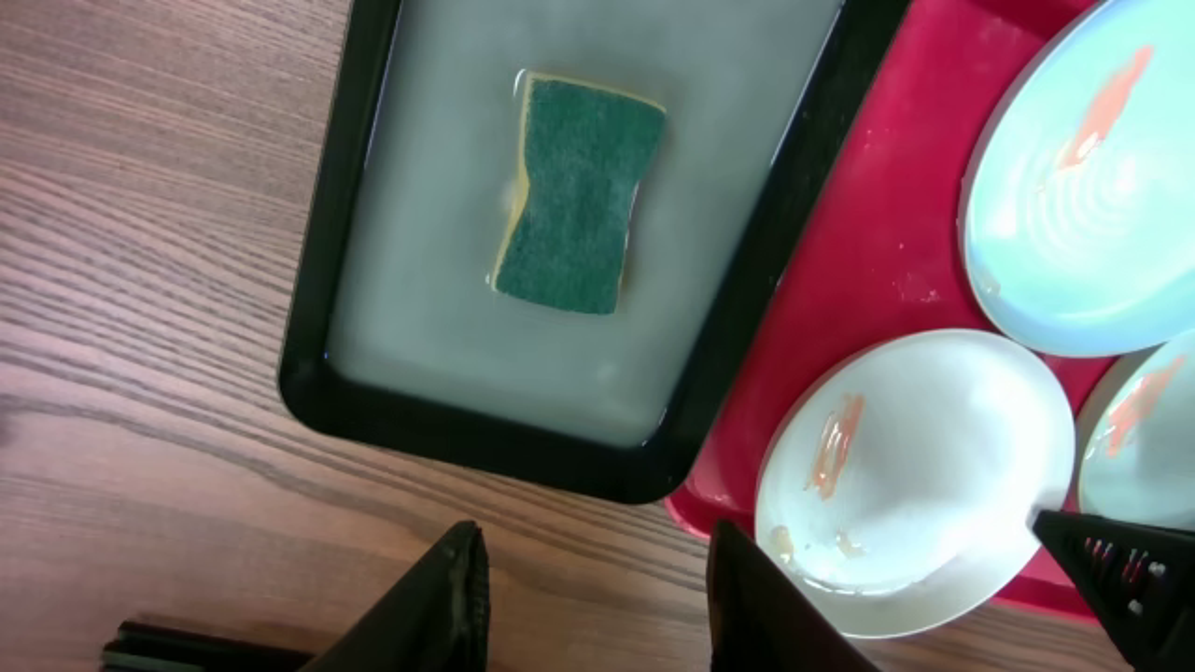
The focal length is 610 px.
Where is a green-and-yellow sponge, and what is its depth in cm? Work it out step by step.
Location: (590, 127)
Edge pixels: (545, 303), (599, 86)
Apparent size = √((599 − 545)² + (303 − 86)²) = 224 px
Physical size ≈ 8.8 cm
Distance from the camera = focal length × physical size / apparent size = 610 × 8.8 / 224 = 24.0 cm
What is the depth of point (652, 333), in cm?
29.7
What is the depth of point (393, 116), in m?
0.25
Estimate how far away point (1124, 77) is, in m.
0.27
